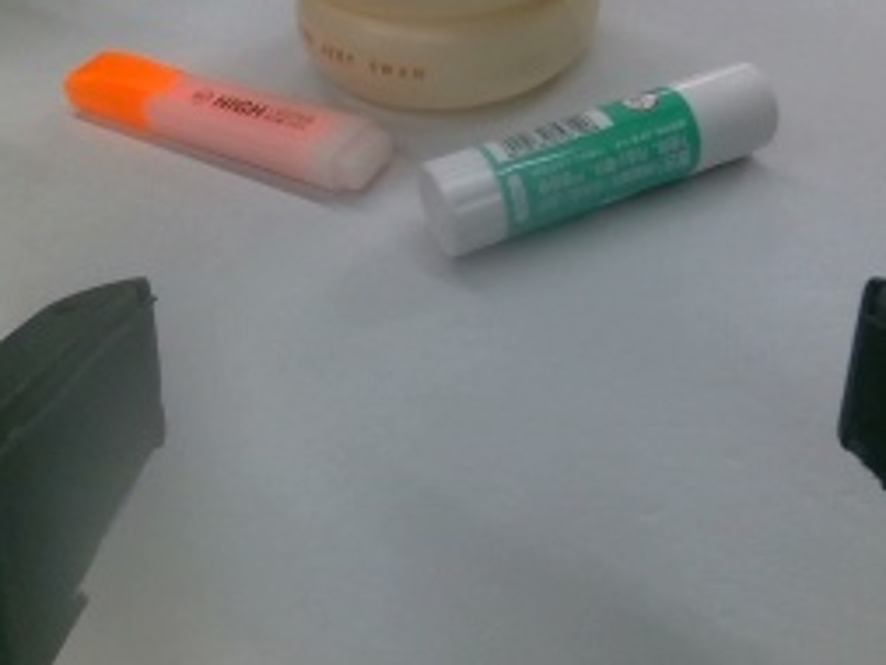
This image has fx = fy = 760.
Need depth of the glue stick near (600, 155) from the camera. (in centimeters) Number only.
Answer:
18.9
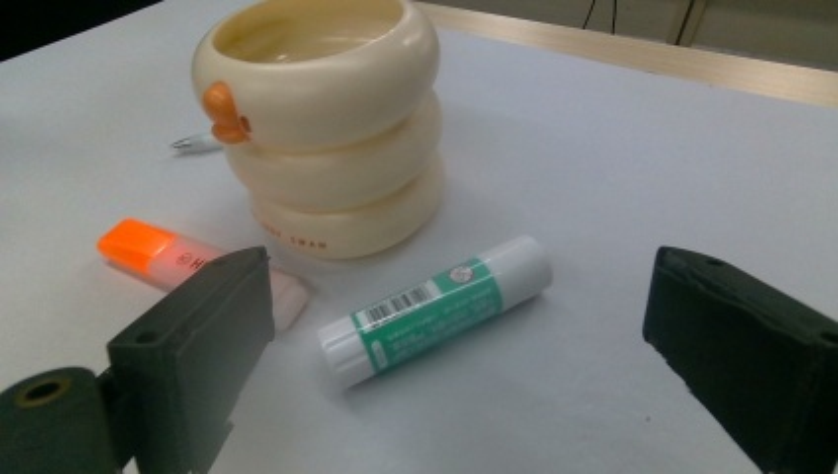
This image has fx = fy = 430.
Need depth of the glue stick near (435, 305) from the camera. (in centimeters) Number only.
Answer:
16.2
